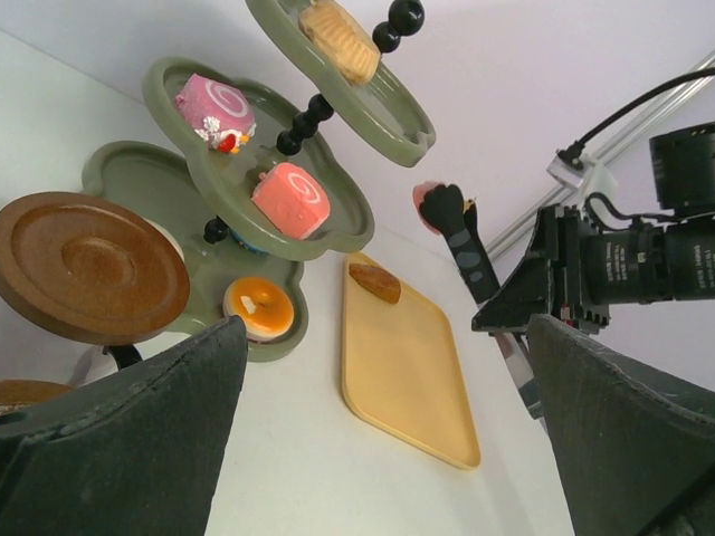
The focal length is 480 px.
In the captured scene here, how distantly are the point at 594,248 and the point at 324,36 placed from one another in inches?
9.93

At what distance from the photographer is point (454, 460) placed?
0.557 metres

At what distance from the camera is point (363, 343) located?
0.606 metres

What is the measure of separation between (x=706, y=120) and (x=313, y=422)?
0.866 metres

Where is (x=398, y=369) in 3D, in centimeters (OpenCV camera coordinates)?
(5.4, 13.1, 61.9)

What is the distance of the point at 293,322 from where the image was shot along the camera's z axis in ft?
1.717

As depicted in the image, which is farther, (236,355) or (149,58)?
(149,58)

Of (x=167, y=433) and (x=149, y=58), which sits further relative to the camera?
(x=149, y=58)

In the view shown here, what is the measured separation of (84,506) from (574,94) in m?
0.907

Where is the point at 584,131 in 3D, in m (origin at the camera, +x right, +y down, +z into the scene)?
(0.430, -0.259, 0.876)

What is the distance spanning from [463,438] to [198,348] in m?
0.565

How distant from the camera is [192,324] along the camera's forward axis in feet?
1.414

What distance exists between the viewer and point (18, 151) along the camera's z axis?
44.4cm

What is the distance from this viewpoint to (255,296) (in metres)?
0.473

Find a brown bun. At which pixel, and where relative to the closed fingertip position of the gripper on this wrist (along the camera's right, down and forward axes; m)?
(374, 283), offset (0.017, 0.004, 0.561)

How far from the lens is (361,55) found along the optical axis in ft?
1.140

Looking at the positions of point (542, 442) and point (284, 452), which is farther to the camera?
point (542, 442)

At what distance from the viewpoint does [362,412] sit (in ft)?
1.654
